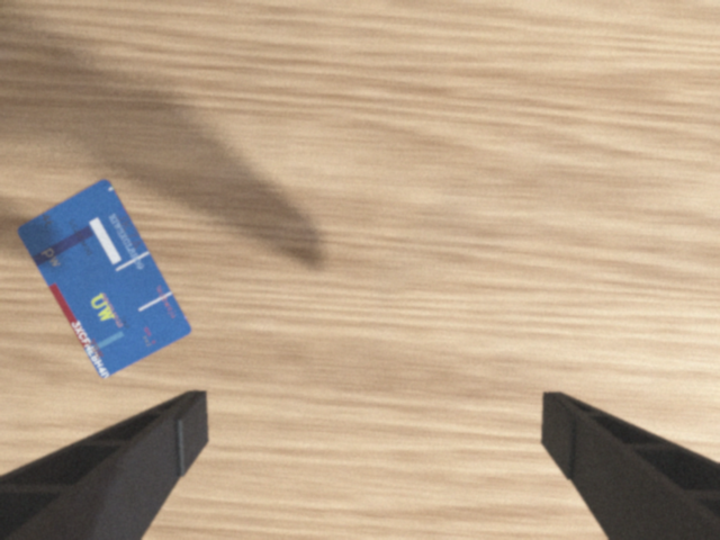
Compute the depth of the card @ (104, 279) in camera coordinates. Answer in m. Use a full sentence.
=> Along the camera's viewing axis, the card @ (104, 279) is 0.245 m out.
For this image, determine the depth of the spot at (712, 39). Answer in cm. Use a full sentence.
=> The spot at (712, 39) has a depth from the camera of 22.2 cm.
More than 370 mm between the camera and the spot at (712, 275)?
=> Nope
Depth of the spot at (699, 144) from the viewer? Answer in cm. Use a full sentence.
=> The camera sees the spot at (699, 144) at a depth of 22.6 cm.
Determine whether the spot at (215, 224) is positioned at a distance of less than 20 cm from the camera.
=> Nope
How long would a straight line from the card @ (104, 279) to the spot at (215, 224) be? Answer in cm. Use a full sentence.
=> The distance of the card @ (104, 279) from the spot at (215, 224) is about 6.3 cm.
